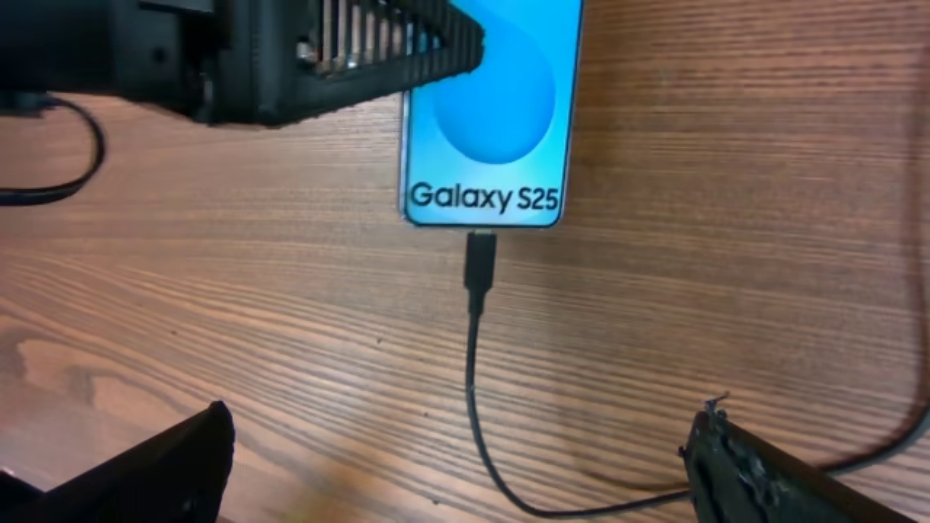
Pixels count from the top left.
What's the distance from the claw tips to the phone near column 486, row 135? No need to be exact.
11 cm
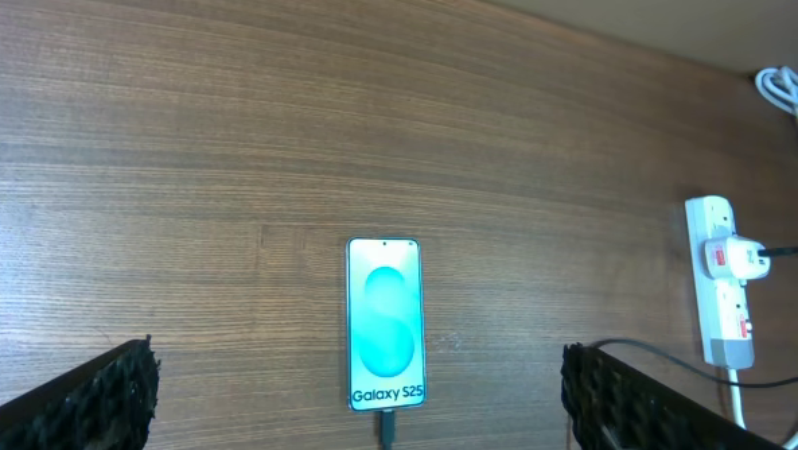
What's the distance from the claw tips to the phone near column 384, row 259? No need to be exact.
30 cm
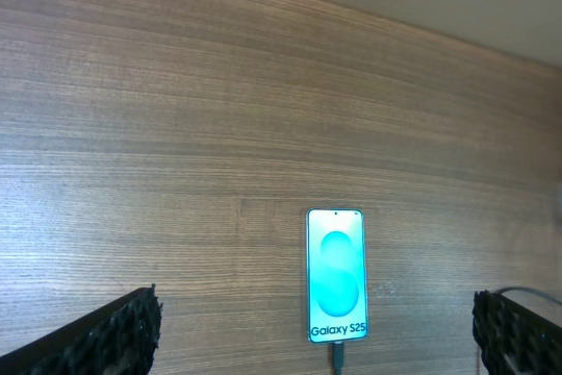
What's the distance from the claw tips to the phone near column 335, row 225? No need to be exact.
30 cm
